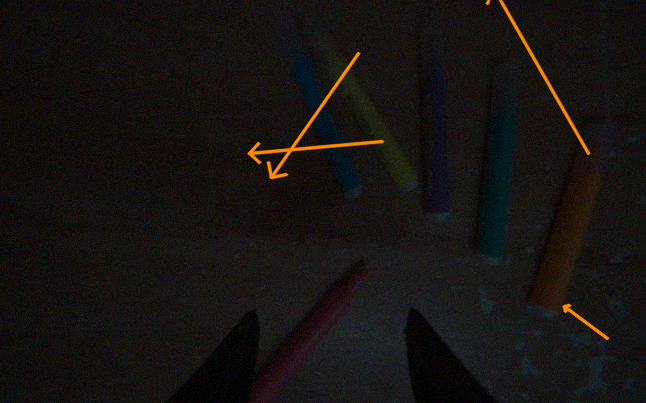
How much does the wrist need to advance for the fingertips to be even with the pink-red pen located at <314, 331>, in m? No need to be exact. 0.04 m
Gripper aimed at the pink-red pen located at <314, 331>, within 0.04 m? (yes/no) no
